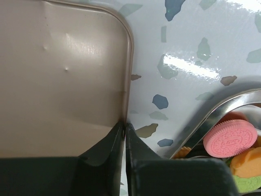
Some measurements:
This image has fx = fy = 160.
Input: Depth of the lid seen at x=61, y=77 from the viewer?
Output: 12.3cm
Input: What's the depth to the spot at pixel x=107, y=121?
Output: 14.7cm
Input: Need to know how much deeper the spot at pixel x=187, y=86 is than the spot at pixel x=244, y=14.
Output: 2.9cm
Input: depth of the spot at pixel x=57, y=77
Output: 12.2cm
